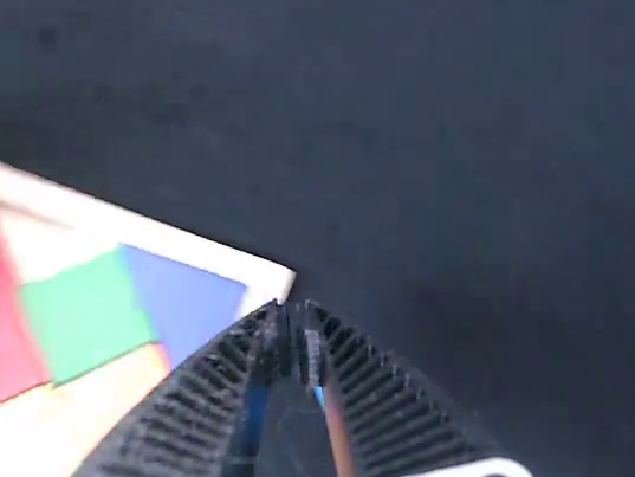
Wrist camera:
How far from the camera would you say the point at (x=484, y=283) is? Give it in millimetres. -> 204 mm from the camera.
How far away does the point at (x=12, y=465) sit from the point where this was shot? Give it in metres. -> I'd say 0.181 m.
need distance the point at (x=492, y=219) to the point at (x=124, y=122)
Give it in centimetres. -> It's about 14.5 cm.
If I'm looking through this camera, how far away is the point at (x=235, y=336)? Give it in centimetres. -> Looks like 11.8 cm.
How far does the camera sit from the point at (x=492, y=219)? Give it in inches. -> Somewhere near 8.2 in.
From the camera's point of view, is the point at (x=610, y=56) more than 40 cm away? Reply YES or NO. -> NO
